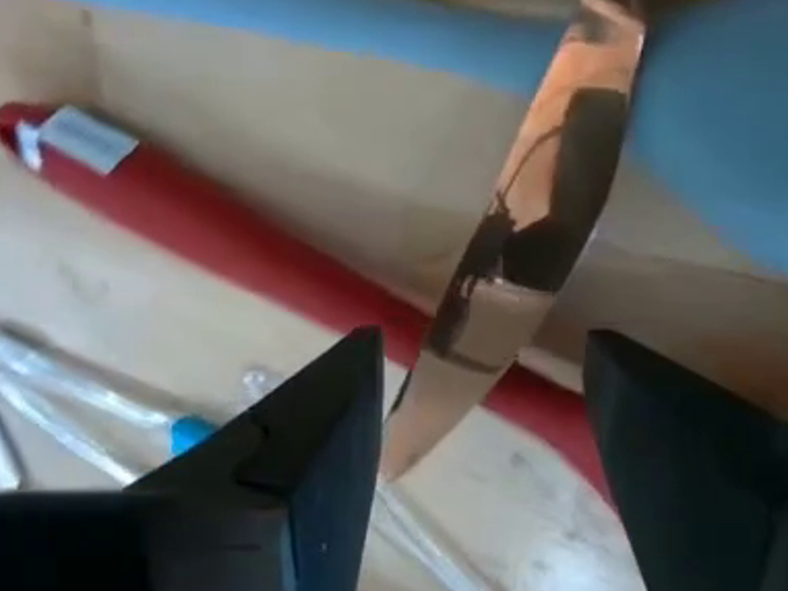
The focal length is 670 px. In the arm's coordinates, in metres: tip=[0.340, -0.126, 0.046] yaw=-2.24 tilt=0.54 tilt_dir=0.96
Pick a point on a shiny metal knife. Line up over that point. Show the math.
Shiny metal knife: at (534, 203)
Going straight down, the gripper lands at: (519, 324)
Error right in the image ≈ 0.001 m
Error up in the image ≈ 0.023 m
Image right, in the arm's axes = (cos(yaw), sin(yaw)) = (cos(-2.24), sin(-2.24)) = (-0.620, -0.784)
Image up, in the arm's axes = (-sin(yaw), cos(yaw)) = (0.784, -0.620)
Move = error right · image right + error up · image up = 0.001 · (-0.620, -0.784) + 0.023 · (0.784, -0.620) = (0.017, -0.015) m
New position = tip + move = (0.340, -0.126) + (0.017, -0.015) = (0.357, -0.141) m
Distance to move = √(0.017² + (-0.015)²) = 0.023 m
Lined up before the move (within 0.02 m)? 0.023 ≥ 0.02, so no
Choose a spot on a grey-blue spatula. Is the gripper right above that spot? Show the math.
Grey-blue spatula: at (381, 15)
Going straight down, the gripper lands at: (519, 324)
Error right in the image ≈ -0.039 m
Error up in the image ≈ 0.051 m
Image right, in the arm's axes = (cos(yaw), sin(yaw)) = (cos(-2.24), sin(-2.24)) = (-0.620, -0.784)
Image up, in the arm's axes = (-sin(yaw), cos(yaw)) = (0.784, -0.620)
Move = error right · image right + error up · image up = -0.039 · (-0.620, -0.784) + 0.051 · (0.784, -0.620) = (0.064, -0.001) m
New position = tip + move = (0.340, -0.126) + (0.064, -0.001) = (0.404, -0.127) m
Distance to move = √(0.064² + (-0.001)²) = 0.064 m
Lined up (within 0.02 m)? 0.064 ≥ 0.02, so no
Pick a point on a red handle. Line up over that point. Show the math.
Red handle: at (236, 244)
Going straight down, the gripper lands at: (519, 324)
Error right in the image ≈ -0.076 m
Error up in the image ≈ -0.002 m
Image right, in the arm's axes = (cos(yaw), sin(yaw)) = (cos(-2.24), sin(-2.24)) = (-0.620, -0.784)
Image up, in the arm's axes = (-sin(yaw), cos(yaw)) = (0.784, -0.620)
Move = error right · image right + error up · image up = -0.076 · (-0.620, -0.784) + (-0.002) · (0.784, -0.620) = (0.046, 0.061) m
New position = tip + move = (0.340, -0.126) + (0.046, 0.061) = (0.386, -0.065) m
Distance to move = √(0.046² + 0.061²) = 0.076 m
Lined up before the move (within 0.02 m)? 0.076 ≥ 0.02, so no
